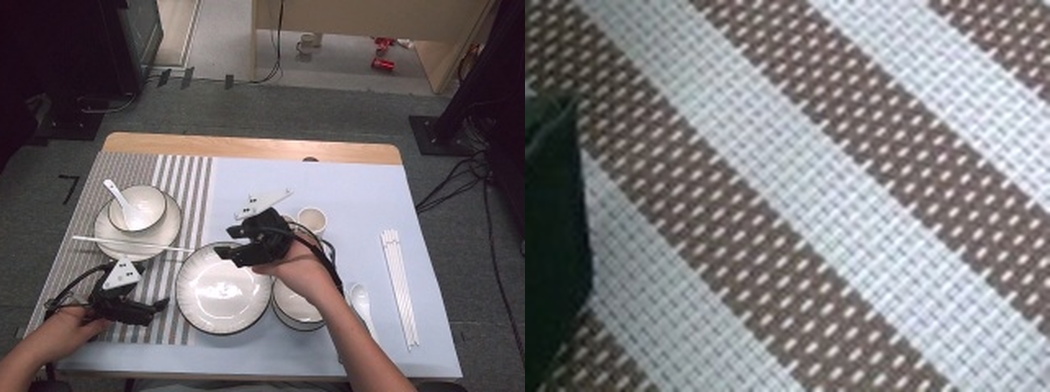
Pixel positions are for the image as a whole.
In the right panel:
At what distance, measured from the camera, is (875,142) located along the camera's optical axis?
0.106 meters

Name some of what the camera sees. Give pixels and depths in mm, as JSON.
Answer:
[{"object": "brown-and-white striped woven mat", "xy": [928, 213], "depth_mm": 102}]

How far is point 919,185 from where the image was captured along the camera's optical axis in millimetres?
103

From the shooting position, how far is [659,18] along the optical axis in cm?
11.5

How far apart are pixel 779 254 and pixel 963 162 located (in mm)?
24

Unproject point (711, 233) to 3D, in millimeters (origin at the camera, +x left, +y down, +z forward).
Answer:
(9, 4, 104)

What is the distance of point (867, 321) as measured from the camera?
0.098 meters

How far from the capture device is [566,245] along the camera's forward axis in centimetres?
8.7

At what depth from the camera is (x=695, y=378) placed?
98mm

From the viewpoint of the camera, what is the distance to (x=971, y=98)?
10.7cm

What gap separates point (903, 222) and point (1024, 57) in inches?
1.07

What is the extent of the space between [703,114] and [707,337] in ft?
0.091

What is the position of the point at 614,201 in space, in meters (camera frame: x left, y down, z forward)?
(0.020, 0.000, 0.106)

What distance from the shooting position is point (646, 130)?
4.29 inches
